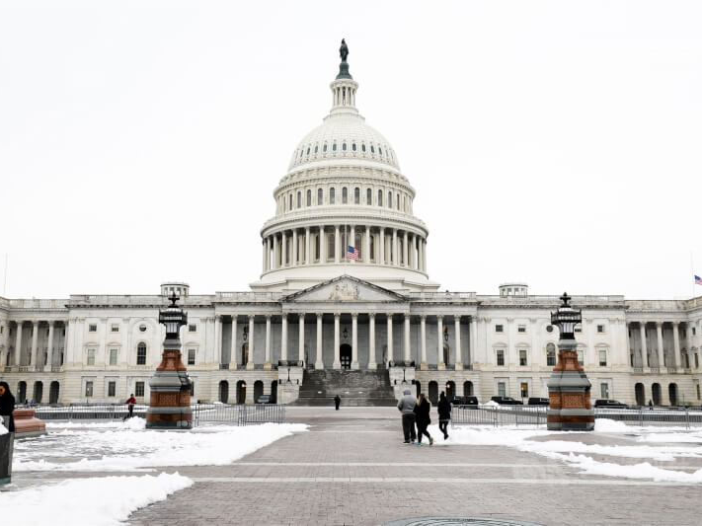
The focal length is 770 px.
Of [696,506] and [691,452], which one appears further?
[691,452]

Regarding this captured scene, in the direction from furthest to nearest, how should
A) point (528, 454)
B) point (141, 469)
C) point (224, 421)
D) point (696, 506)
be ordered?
1. point (224, 421)
2. point (528, 454)
3. point (141, 469)
4. point (696, 506)

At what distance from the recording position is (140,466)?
1945 cm

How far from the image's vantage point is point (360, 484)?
16534 millimetres

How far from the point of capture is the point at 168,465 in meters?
20.0

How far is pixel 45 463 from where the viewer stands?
19390 millimetres

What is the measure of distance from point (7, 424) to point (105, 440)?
40.0ft

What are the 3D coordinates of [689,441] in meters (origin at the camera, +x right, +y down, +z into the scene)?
(12.97, 6.85, 29.52)

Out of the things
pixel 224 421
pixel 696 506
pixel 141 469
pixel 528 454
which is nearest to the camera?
pixel 696 506

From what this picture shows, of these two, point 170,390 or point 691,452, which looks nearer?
point 691,452

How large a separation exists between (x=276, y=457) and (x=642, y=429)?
22423 mm

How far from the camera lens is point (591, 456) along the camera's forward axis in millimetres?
22760

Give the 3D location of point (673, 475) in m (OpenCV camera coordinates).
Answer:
(7.38, 4.85, 17.61)

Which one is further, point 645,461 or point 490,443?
point 490,443

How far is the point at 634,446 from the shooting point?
2595 centimetres

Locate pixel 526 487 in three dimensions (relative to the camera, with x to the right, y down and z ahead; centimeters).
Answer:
(367, 468, 1605)

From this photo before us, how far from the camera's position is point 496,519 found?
12005mm

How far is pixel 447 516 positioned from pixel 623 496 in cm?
432

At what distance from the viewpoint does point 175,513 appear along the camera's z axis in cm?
1259

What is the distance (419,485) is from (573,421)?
21910 mm

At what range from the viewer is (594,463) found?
20157 mm

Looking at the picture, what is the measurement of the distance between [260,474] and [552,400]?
22.3m

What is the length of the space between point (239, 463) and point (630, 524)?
11.7m
